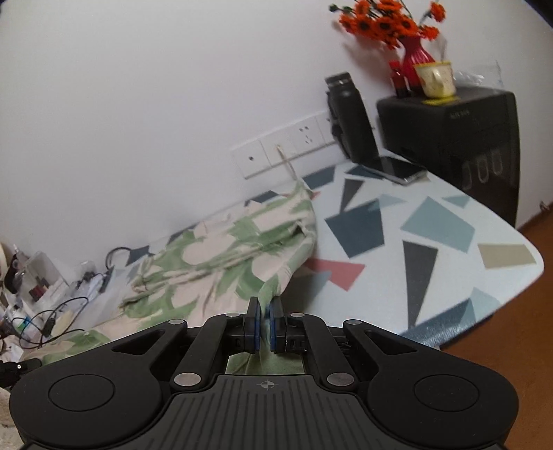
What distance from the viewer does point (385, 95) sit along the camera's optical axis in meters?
0.682

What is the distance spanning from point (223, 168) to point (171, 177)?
6.37 inches

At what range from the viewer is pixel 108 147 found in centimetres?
66.3

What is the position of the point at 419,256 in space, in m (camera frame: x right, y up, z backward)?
(0.206, -0.042, -0.332)

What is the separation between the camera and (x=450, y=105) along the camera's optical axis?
0.401 m

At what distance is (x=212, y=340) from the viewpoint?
0.241 feet

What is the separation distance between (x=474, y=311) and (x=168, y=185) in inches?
31.23

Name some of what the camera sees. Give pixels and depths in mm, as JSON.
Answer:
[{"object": "mug", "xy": [434, 78], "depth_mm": 436}, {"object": "phone", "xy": [395, 169], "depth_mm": 547}, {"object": "black box", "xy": [450, 137], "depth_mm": 425}, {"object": "wall sockets", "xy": [286, 147], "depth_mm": 731}]

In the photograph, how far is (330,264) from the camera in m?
0.397

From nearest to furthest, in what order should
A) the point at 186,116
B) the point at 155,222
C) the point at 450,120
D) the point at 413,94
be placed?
the point at 450,120 < the point at 413,94 < the point at 186,116 < the point at 155,222

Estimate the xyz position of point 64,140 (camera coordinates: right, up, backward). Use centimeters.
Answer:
(-70.3, 29.6, -62.3)

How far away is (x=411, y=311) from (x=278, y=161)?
578mm

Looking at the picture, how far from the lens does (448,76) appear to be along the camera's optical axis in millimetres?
423

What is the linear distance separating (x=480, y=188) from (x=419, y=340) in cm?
50.3

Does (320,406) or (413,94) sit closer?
(320,406)

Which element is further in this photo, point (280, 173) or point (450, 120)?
point (280, 173)

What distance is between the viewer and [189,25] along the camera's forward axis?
540 mm

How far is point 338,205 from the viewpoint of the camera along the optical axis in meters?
0.541
